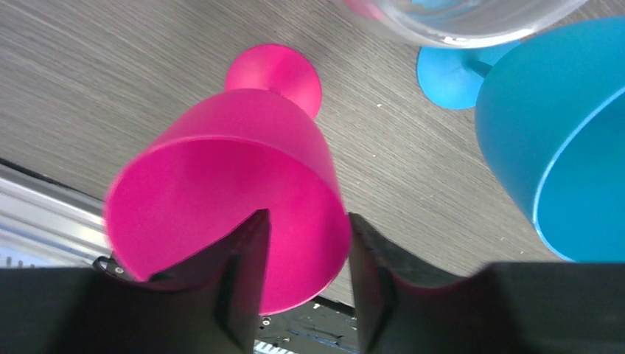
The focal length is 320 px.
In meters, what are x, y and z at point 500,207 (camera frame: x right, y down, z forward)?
(0.184, 0.029, 0.308)

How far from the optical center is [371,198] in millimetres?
302

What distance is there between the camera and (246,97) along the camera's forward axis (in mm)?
127

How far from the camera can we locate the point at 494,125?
0.129m

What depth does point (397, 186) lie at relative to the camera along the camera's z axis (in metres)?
0.295

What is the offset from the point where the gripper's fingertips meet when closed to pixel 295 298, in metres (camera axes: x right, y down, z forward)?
(-0.004, 0.032, -0.016)

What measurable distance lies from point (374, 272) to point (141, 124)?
0.245 m

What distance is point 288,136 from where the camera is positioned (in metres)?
0.106

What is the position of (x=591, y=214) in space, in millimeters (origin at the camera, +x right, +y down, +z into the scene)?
(118, 16, 133)

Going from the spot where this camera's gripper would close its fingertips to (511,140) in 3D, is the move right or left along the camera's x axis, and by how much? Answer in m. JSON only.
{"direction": "right", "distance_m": 0.076}

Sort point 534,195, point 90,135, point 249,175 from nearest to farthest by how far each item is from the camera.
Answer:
point 534,195 < point 249,175 < point 90,135

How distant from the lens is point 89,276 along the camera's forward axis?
0.037 meters

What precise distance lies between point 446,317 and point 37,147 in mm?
345

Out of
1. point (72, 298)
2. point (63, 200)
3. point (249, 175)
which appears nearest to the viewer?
point (72, 298)

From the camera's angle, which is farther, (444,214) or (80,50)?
(444,214)

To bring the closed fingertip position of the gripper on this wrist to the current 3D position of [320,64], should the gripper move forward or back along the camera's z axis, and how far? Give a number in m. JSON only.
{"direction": "forward", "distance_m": 0.088}

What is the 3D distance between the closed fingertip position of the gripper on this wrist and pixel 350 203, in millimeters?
162

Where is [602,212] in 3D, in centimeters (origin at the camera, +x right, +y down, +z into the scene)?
(12.2, 1.4, 13.3)

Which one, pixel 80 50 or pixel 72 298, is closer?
pixel 72 298

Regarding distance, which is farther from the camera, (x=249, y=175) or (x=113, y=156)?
(x=113, y=156)

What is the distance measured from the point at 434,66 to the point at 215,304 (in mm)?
228

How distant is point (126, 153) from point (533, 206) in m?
0.294

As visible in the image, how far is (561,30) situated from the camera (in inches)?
4.70

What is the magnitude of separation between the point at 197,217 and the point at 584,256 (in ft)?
0.523

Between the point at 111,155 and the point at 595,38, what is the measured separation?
0.322 m

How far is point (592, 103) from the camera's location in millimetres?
87

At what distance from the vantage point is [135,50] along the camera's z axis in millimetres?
231
